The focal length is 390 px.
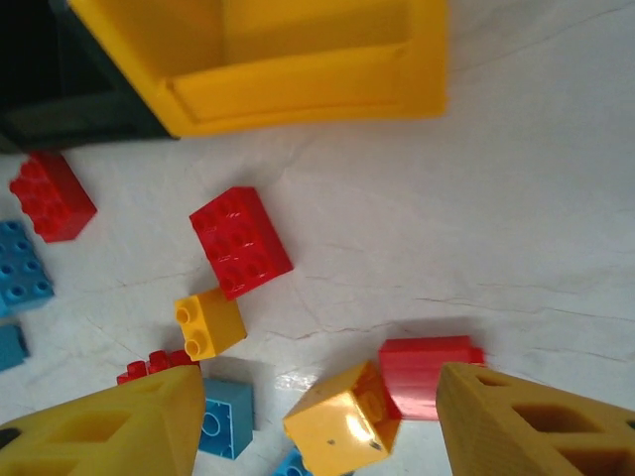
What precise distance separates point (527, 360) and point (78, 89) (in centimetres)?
28.3

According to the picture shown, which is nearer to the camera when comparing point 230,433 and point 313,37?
point 313,37

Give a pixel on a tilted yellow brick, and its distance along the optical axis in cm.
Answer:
(342, 416), 16.2 cm

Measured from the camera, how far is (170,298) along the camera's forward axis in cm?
23.2

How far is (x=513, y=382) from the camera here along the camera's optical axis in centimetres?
7.8

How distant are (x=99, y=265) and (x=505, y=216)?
23.8 centimetres

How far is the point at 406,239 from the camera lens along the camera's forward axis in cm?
17.5

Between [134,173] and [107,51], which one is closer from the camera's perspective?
[107,51]

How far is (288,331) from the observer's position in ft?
0.668

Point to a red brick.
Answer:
[427,372]

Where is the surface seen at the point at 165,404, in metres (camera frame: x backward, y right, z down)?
(-0.072, -0.028, 0.031)

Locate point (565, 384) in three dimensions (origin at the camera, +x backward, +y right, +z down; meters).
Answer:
(-0.157, 0.103, 0.059)

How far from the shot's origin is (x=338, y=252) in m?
0.188

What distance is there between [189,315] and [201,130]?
0.284 ft

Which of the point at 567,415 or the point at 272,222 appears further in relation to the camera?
the point at 272,222

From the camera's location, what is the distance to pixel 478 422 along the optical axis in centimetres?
7.2

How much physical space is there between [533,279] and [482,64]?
0.292ft

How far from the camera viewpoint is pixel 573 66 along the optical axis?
144 mm

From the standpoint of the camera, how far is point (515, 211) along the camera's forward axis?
15.7 cm
